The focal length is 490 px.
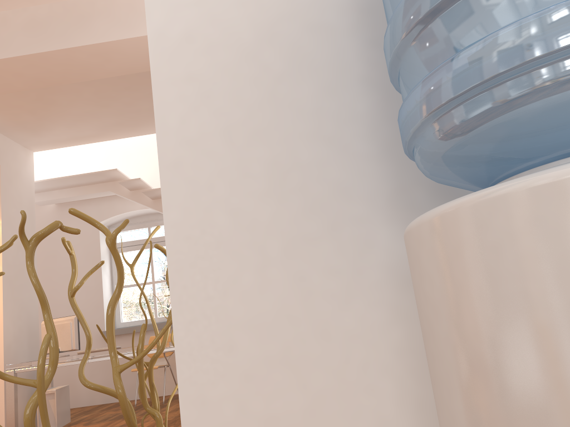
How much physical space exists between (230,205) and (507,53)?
0.50 metres

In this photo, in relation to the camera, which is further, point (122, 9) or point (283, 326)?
point (122, 9)

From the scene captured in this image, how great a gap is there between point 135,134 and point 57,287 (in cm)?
275

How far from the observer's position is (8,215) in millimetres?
5723

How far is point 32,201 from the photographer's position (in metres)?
6.28

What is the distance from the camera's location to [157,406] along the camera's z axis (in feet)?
3.46

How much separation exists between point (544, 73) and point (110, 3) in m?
3.94

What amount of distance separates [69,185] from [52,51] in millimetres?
3468

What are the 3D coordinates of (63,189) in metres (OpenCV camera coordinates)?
(-3.12, -0.34, 6.94)

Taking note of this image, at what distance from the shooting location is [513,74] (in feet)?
1.38

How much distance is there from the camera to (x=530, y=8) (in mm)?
418

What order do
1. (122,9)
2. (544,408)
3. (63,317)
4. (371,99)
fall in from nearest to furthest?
(544,408), (371,99), (122,9), (63,317)

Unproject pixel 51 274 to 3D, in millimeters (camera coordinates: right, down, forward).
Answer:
(-3499, 922, 7396)

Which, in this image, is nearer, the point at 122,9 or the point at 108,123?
the point at 122,9

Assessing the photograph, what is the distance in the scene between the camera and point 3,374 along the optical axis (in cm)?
85

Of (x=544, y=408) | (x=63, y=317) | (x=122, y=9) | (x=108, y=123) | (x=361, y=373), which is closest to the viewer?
(x=544, y=408)

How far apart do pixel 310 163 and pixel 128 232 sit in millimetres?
9347

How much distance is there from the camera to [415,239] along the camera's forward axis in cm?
50

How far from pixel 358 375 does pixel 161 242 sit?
7273 mm

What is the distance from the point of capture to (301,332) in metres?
0.77

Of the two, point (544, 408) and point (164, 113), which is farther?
point (164, 113)

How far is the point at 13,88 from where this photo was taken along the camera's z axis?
411 centimetres

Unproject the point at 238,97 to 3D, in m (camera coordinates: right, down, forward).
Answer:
(-0.08, -0.20, 0.85)
